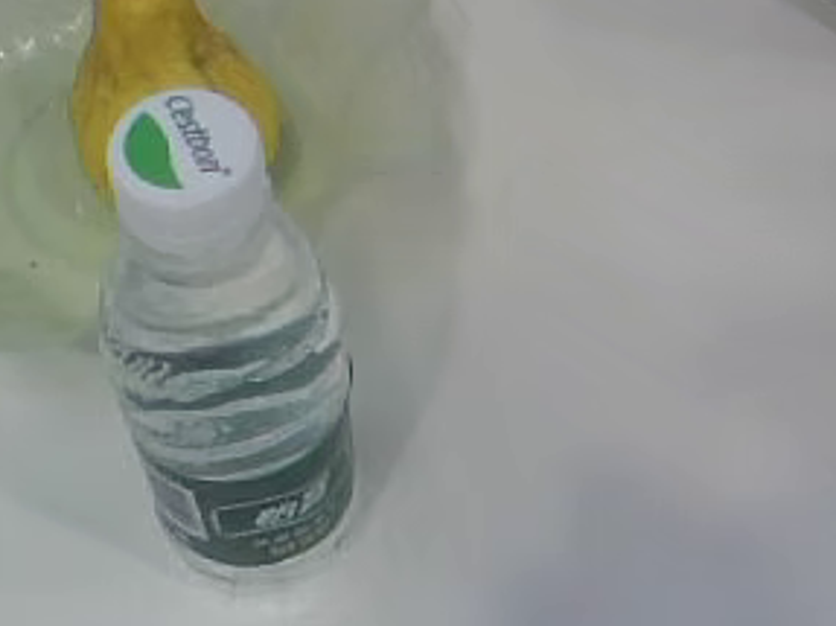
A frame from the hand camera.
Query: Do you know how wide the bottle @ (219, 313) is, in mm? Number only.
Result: 55
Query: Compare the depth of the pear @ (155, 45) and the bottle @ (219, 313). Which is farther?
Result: pear
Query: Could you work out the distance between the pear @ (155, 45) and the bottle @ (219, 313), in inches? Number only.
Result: 6.3
